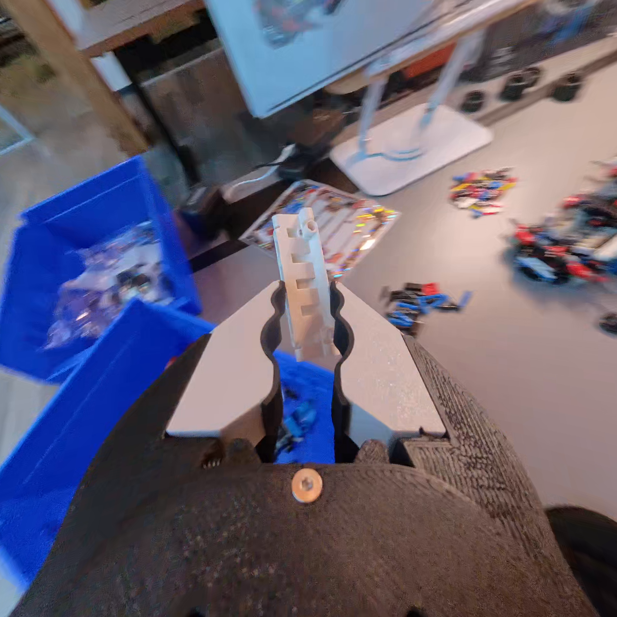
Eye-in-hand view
depth at the point at (390,394): 2.9 inches
depth reading for the point at (170,187): 69.9 inches
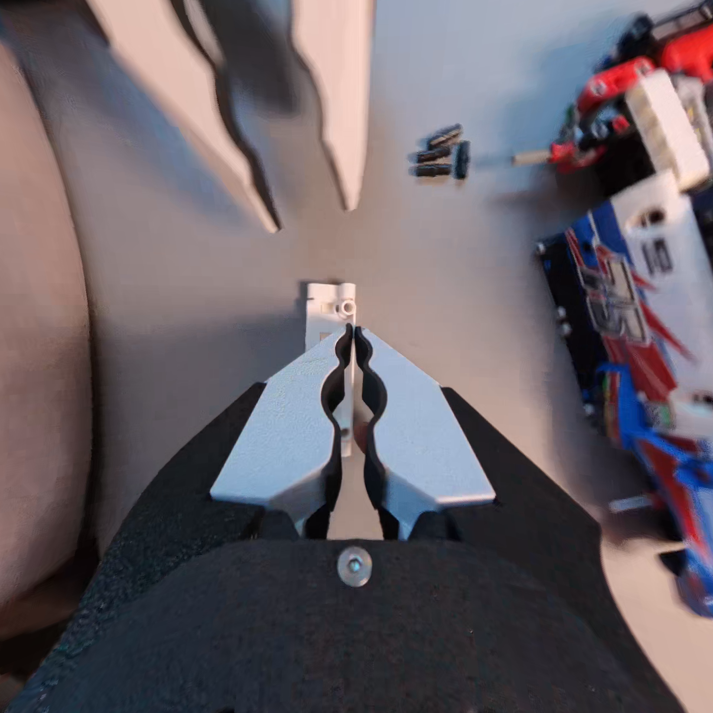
depth at the lego car seen at (636,328): 4.5 inches
depth reading for the point at (600,196): 5.6 inches
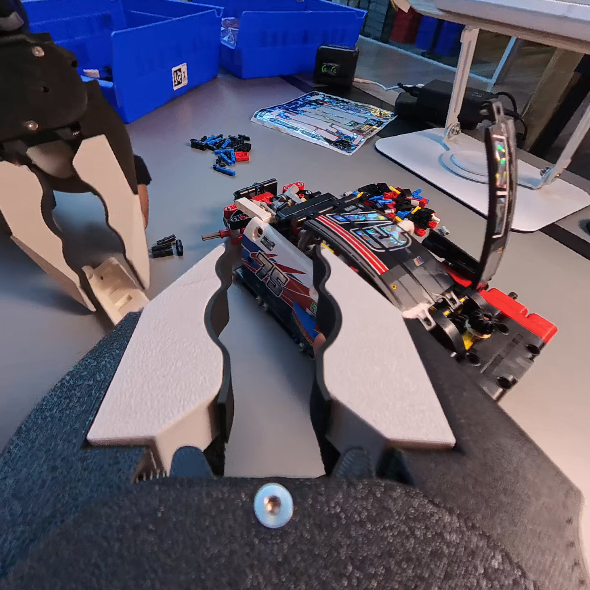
depth at the sticker sheet seen at (324,121): 18.5 inches
depth reading for the white booklet stand seen at (475,163): 16.1 inches
